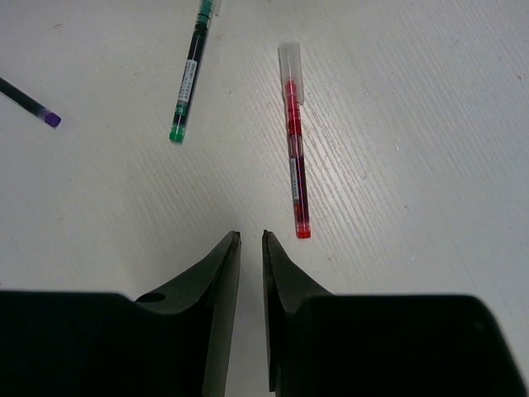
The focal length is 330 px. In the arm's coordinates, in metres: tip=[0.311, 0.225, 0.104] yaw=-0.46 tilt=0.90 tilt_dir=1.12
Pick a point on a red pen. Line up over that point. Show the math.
Red pen: pixel (296, 165)
Going straight down, the gripper lands at: (257, 227)
Offset right in the image ≈ 0.028 m
Offset up in the image ≈ 0.045 m
Image right, in the arm's axes = (cos(yaw), sin(yaw)) = (cos(-0.46), sin(-0.46)) = (0.896, -0.444)
Image up, in the arm's axes = (-sin(yaw), cos(yaw)) = (0.444, 0.896)
Move = offset right × image right + offset up × image up = 0.028 × (0.896, -0.444) + 0.045 × (0.444, 0.896) = (0.045, 0.028) m
New position = tip + move = (0.311, 0.225) + (0.045, 0.028) = (0.356, 0.253) m
Distance to move = √(0.045² + 0.028²) = 0.053 m
Already lined up (within 0.02 m)? 0.053 ≥ 0.02, so no
